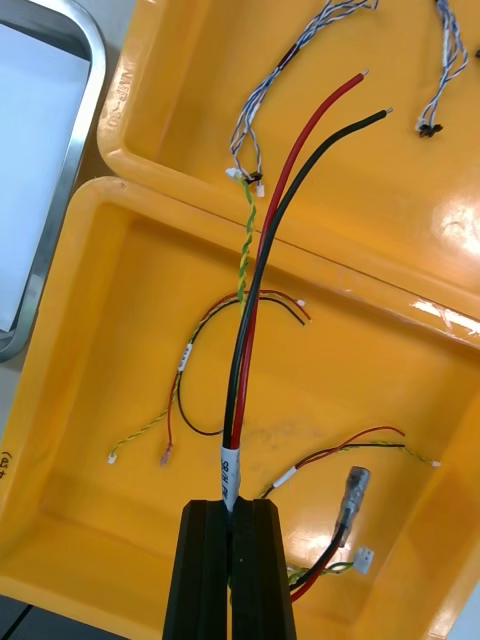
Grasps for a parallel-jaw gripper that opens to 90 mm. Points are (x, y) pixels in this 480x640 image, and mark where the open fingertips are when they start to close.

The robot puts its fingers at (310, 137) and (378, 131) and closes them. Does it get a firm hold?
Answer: No

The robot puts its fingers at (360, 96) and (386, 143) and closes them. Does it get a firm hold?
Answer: Yes

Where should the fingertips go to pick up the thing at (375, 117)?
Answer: [[332, 118], [354, 151]]

